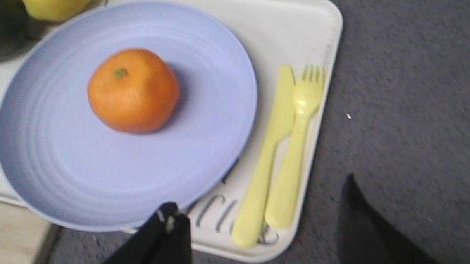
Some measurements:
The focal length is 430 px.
**Question:** Ignore everything else; how wide is the orange? Measure in centimetres.
**Answer:** 6.8

**Question:** Looking at this photo, is the orange or the off-white tray farther from where the picture was taken?
**Answer:** off-white tray

